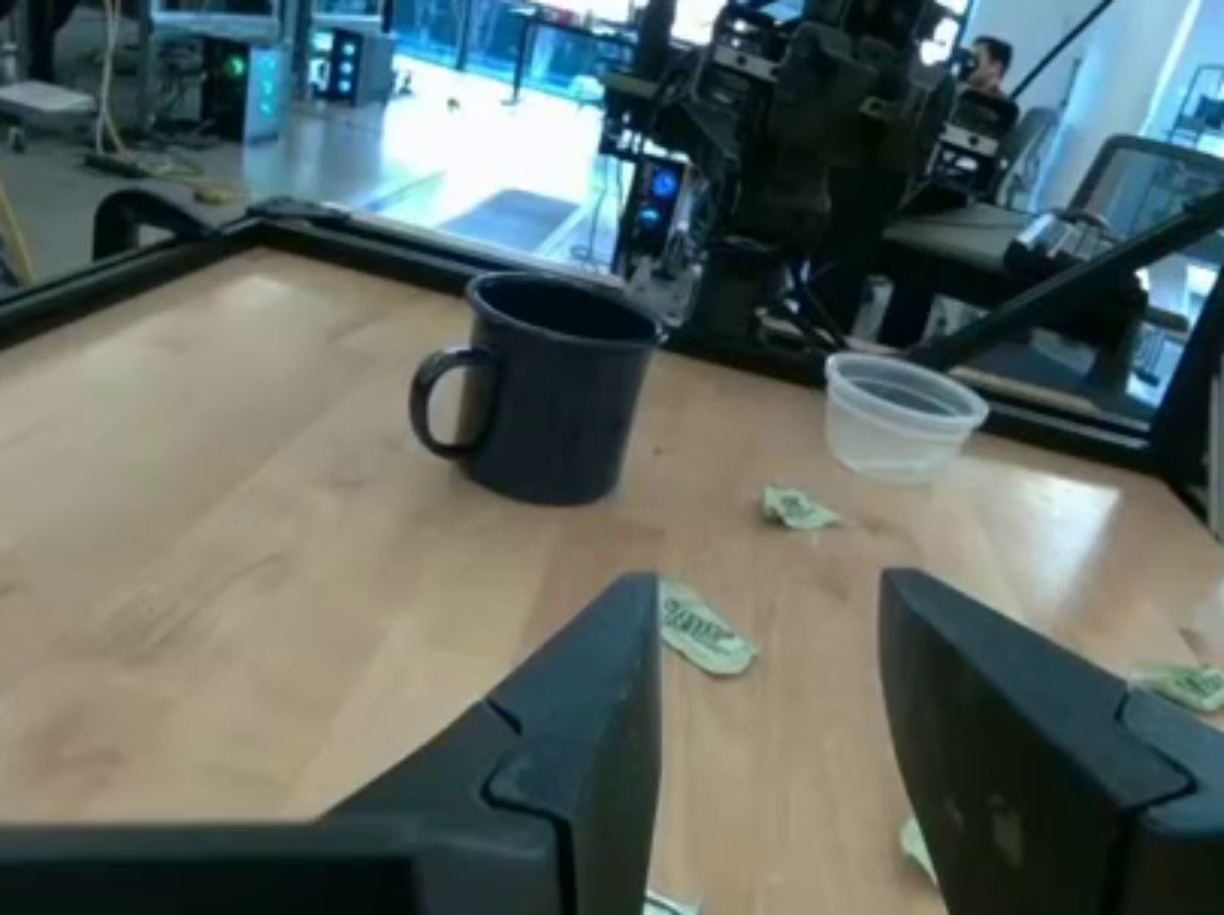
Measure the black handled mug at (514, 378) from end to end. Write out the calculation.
True size ≈ 10.1 cm
Edge pixels: (434, 353), (632, 416)
Size in pixels = √((632 - 434)² + (416 - 353)²) = 208 px
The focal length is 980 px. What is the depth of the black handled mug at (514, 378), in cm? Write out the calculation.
Depth = focal length × true size / size in pixels = 980 × 10.1 / 208 = 47.6 cm
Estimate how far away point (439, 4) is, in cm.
444.1
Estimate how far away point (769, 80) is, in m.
0.557
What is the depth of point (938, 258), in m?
1.154
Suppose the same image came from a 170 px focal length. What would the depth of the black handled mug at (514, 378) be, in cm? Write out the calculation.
Depth = focal length × true size / size in pixels = 170 × 10.1 / 208 = 8.3 cm
